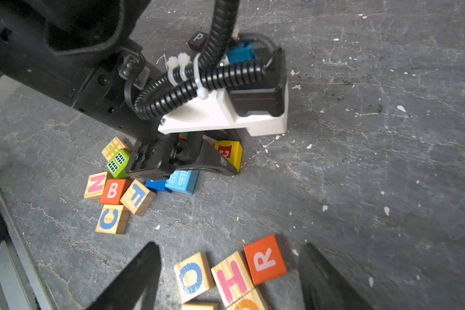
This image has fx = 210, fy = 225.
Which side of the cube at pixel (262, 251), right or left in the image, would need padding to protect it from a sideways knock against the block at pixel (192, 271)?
left
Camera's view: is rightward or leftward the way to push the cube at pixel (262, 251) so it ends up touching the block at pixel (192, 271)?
leftward
